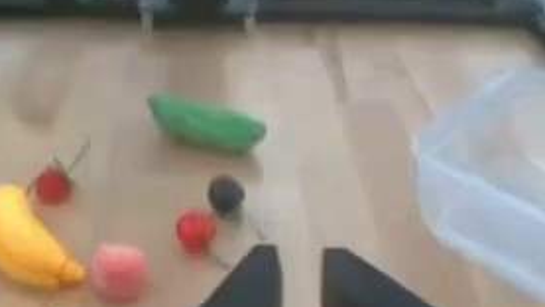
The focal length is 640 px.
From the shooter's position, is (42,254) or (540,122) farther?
(540,122)

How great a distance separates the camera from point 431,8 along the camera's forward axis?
0.726m

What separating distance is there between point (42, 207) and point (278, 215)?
0.161m

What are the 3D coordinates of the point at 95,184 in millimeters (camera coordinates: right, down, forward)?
(-127, 22, 450)

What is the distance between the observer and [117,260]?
359 mm

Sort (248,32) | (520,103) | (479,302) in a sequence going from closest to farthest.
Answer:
(479,302), (520,103), (248,32)

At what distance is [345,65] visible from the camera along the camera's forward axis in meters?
0.628

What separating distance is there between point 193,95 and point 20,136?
151mm

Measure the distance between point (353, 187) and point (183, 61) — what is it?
231 mm

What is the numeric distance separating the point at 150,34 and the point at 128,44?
1.19 inches

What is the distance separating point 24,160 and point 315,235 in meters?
0.223

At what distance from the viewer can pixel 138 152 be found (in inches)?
19.12

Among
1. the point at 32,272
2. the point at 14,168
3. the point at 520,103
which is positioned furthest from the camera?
the point at 520,103

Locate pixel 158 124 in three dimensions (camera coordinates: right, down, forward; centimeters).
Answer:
(-9.4, -2.3, 51.8)

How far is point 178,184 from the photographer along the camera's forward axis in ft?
1.502

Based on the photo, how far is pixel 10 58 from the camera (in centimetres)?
59.6

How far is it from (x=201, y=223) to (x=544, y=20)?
490 mm

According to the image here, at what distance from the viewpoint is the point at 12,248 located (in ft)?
1.164

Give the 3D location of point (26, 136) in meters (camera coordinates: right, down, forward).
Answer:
(-0.194, -0.013, 0.491)

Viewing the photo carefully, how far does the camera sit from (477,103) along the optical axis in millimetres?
448

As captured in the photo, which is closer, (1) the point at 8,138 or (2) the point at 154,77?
(1) the point at 8,138

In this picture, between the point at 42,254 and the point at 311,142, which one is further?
the point at 311,142

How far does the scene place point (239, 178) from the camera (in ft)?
1.541
